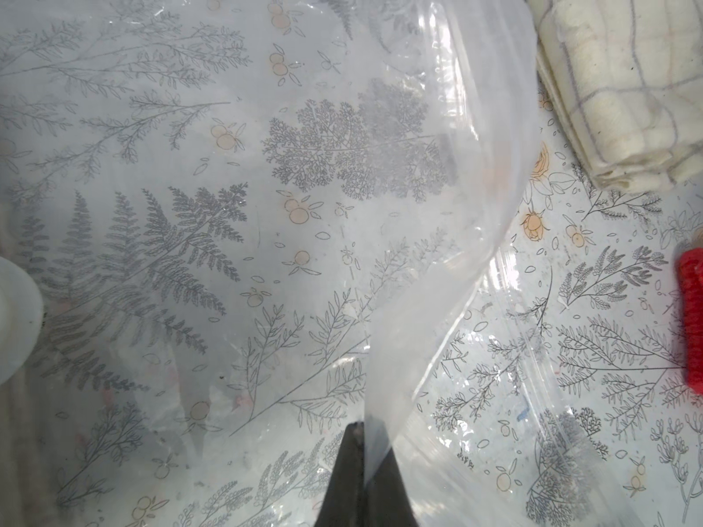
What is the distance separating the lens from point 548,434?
0.18 metres

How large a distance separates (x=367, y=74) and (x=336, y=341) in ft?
0.56

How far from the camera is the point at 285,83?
7.69 inches

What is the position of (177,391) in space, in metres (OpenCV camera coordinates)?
(-0.085, 0.059, 0.148)

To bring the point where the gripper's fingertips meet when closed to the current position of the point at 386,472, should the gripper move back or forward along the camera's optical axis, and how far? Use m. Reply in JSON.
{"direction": "back", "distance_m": 0.023}

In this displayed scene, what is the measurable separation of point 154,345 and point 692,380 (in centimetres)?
34.6

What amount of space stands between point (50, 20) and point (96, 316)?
0.532 ft

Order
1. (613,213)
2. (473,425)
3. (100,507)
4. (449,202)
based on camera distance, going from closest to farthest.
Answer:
(100,507), (473,425), (449,202), (613,213)

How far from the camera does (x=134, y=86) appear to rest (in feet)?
0.58

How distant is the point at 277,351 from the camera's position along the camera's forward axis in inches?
6.32

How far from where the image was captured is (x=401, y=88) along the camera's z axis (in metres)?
0.21

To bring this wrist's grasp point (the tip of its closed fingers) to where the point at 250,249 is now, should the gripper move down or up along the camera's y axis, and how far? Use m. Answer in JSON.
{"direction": "up", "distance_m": 0.058}

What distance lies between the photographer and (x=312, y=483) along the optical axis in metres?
0.15

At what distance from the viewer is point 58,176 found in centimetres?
15.9

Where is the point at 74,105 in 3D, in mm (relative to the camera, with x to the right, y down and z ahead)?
(-151, -81, 168)

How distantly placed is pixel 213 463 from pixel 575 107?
311 millimetres

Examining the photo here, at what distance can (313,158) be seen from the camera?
0.617 feet

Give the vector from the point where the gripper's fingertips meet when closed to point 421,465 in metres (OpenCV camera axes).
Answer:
(0.035, 0.053, 0.066)

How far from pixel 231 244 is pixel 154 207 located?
4.4 centimetres

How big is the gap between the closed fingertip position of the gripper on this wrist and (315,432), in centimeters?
7.2

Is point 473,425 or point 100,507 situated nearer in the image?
point 100,507

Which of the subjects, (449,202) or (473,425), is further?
(449,202)

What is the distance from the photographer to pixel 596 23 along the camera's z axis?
8.09 inches

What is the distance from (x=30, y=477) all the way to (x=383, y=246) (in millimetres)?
192

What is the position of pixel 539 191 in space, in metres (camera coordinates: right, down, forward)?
(0.140, -0.050, 0.217)

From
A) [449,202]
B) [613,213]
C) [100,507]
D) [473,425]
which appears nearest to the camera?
[100,507]
